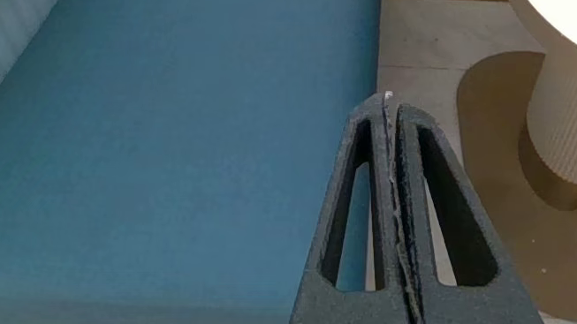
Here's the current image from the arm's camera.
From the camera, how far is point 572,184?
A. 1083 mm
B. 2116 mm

A

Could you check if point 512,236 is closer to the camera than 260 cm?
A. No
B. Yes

B

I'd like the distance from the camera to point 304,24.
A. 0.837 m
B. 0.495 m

A

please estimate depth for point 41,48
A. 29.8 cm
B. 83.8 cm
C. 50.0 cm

B

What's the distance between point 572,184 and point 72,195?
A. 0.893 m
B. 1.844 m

A

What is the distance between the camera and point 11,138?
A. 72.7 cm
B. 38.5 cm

A

